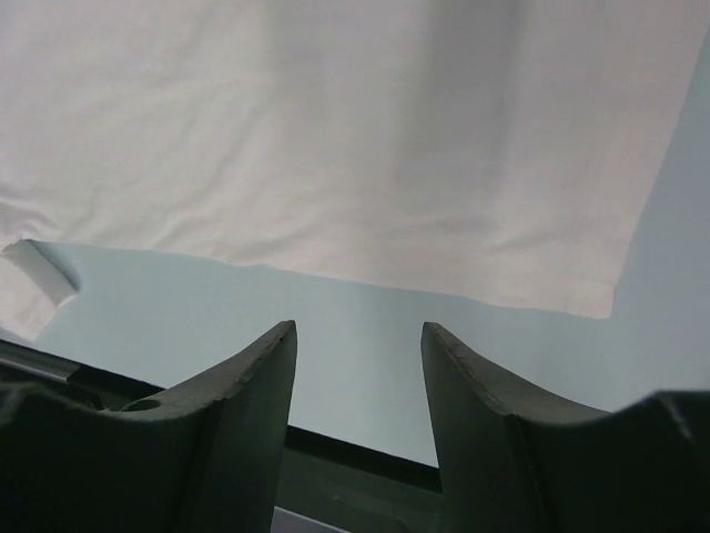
How far does pixel column 465, row 62 lie from the point of view of this shot? Report lengths in cm. No need to be exact. From where the picture was taken, pixel column 465, row 62 is about 19cm away.
In terms of depth, which comes first from the camera: pixel column 495, row 483 or pixel column 620, row 395? Of pixel column 495, row 483 and pixel column 620, row 395, the lower depth value goes to pixel column 495, row 483.
How far into the scene is pixel column 612, row 86, counting from the camera? Report lengths in cm. No need to be exact. Pixel column 612, row 86 lies at roughly 18cm from the camera.
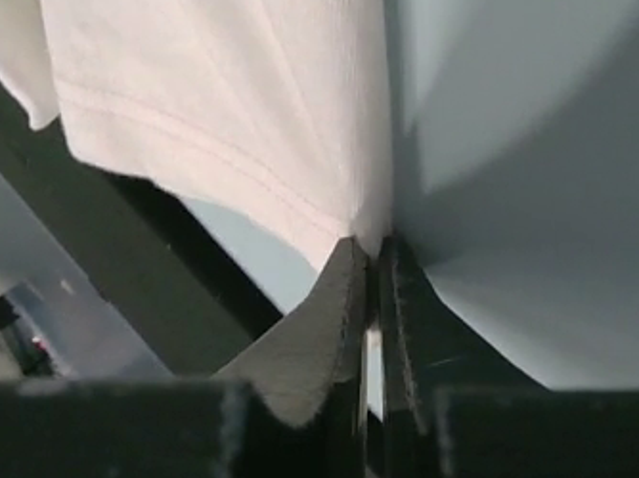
How far does pixel column 542, row 249 lie from the point of view of this shot? Report lengths in cm. No need to be exact. From where the picture was taken, pixel column 542, row 249 is about 13cm away.
In terms of depth, which comes first from the camera: pixel column 400, row 134 or pixel column 295, row 222? Of pixel column 400, row 134 and pixel column 295, row 222, the lower depth value goes to pixel column 400, row 134.
How far into the scene is pixel column 213, row 86, counting from the camera? Report lengths in cm. No need to be exact. Pixel column 213, row 86 lies at roughly 16cm from the camera.
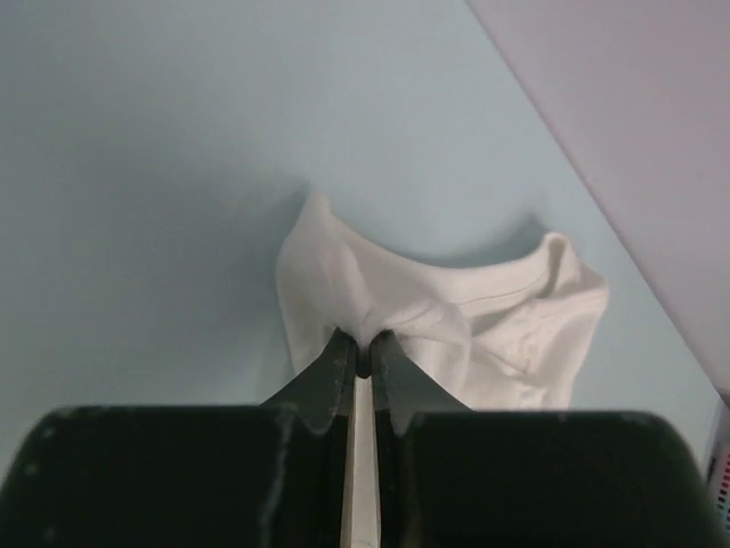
How far does pixel column 194, row 104 lie from the point of view of this shot? Report lengths in cm. No need to be exact. From where the picture was taken, pixel column 194, row 104 is about 13cm away.
In terms of depth, which comes first from the camera: pixel column 293, row 385 or pixel column 617, row 174? Of pixel column 293, row 385 and pixel column 617, row 174, the lower depth value goes to pixel column 293, row 385.
How far into the scene is pixel column 405, row 72, counting from the camera? Report lengths in cm. No need to be exact. Pixel column 405, row 72 lies at roughly 18cm from the camera.
